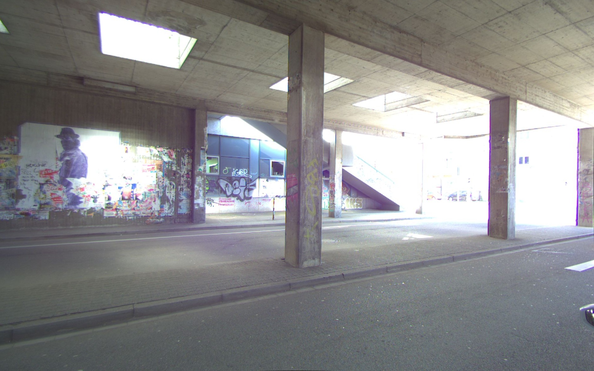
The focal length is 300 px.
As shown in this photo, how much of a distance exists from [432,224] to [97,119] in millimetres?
13299

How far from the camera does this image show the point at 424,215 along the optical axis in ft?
58.8

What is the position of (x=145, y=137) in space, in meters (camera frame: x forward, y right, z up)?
(11.48, -5.80, 1.83)

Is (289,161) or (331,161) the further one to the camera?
(331,161)

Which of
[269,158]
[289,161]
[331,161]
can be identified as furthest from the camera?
[269,158]

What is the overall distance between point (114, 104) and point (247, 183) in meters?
7.81

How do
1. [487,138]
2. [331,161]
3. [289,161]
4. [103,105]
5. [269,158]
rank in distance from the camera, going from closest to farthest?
1. [289,161]
2. [487,138]
3. [103,105]
4. [331,161]
5. [269,158]

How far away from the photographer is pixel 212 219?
511 inches

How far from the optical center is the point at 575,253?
714 cm

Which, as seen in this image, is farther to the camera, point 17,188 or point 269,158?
point 269,158

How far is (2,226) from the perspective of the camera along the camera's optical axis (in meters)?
9.43

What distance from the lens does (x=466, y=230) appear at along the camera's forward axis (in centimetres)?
1066

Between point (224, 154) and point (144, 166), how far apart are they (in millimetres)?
5501

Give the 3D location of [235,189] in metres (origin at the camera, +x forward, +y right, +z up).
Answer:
(16.91, -3.55, -0.11)

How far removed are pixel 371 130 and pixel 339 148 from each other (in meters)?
2.60

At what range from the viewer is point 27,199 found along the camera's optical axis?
972 centimetres

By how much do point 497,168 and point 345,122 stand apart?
334 inches

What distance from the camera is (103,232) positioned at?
9.72 meters

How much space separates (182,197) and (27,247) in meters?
5.43

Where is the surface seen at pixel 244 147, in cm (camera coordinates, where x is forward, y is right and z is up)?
(1717, -309, 216)

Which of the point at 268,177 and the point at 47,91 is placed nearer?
the point at 47,91

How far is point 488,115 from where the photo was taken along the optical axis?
30.9ft

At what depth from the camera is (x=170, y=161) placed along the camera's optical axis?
11.9 m
